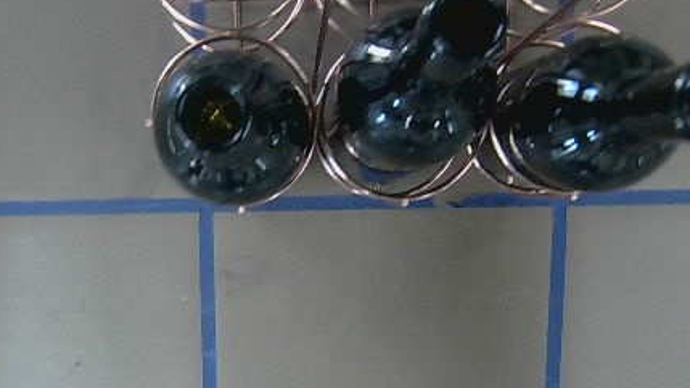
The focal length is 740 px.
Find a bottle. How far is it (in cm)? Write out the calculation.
Position in the image: (599, 110)
Endpoints: (594, 37), (656, 168)
Size in pixels = √((656 - 594)² + (168 - 37)²) = 145 px
Actual size ≈ 6.5 cm
Depth = focal length × actual size / size in pixels = 740 × 6.5 / 145 = 33.2 cm
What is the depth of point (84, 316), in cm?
51.6
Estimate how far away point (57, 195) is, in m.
0.503
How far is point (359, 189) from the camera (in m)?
0.470
